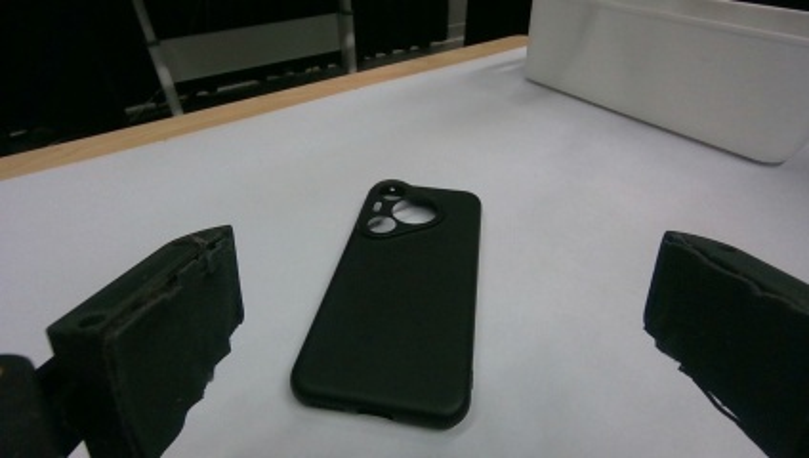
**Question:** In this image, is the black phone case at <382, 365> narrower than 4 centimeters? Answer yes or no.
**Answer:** no

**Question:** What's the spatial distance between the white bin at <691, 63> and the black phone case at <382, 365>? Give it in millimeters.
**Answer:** ~353 millimeters

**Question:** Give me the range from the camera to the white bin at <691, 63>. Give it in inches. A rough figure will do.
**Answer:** ~13 inches

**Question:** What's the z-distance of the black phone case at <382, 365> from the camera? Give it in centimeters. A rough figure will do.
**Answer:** ~18 centimeters

